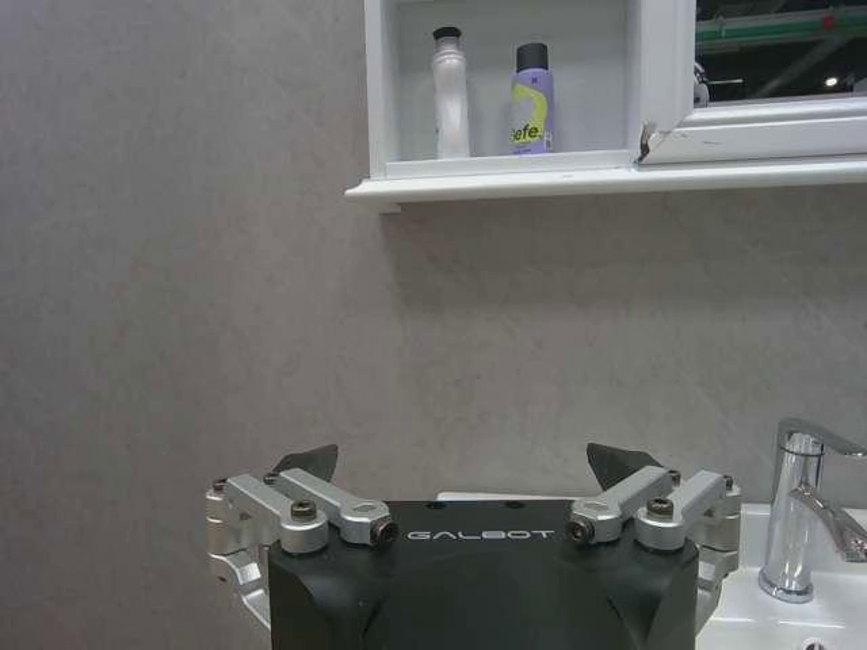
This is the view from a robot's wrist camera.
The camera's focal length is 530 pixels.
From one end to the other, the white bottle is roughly 0.138 m.
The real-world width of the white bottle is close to 0.034 m.
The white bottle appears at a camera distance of 0.553 m.
